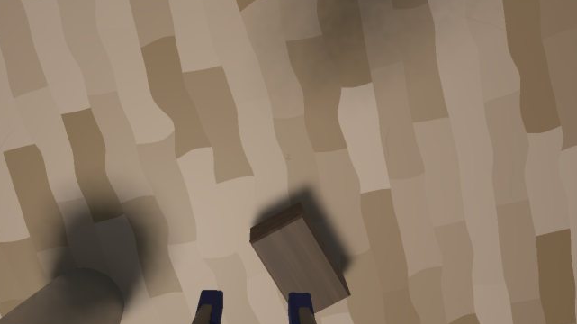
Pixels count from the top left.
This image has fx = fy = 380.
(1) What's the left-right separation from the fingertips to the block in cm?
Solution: right: 2.6
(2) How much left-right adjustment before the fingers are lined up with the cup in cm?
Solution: left: 11.2
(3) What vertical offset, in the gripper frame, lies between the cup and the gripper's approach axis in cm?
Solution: down: 5.5
